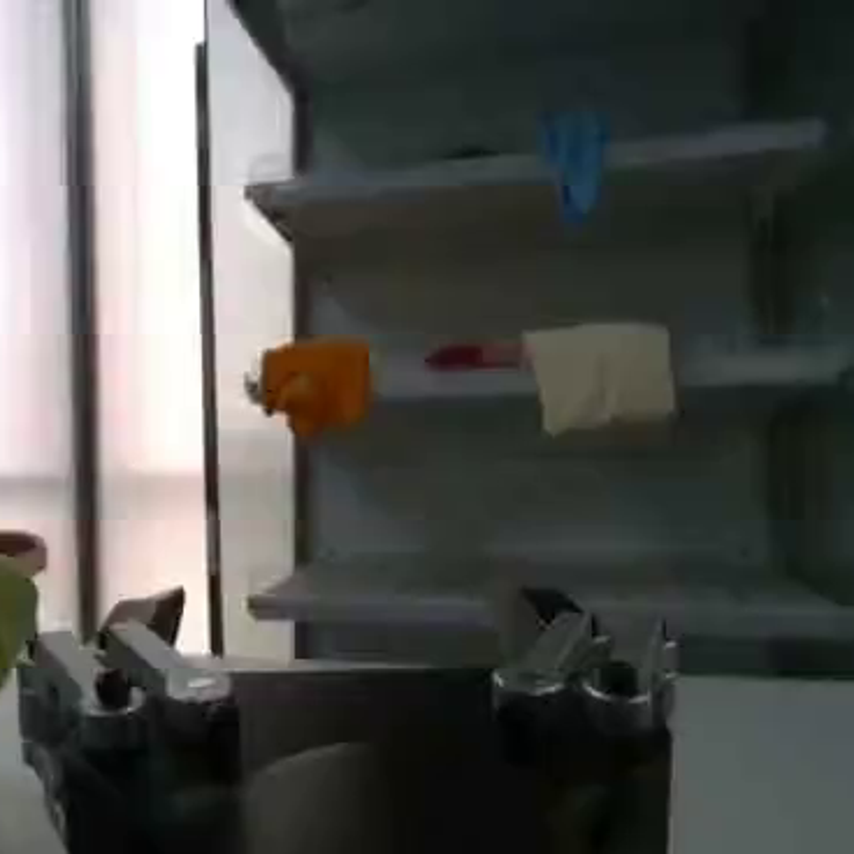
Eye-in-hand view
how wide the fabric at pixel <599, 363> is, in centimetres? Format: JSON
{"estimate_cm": 19.4}
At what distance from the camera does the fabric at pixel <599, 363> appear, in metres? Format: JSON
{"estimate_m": 1.147}
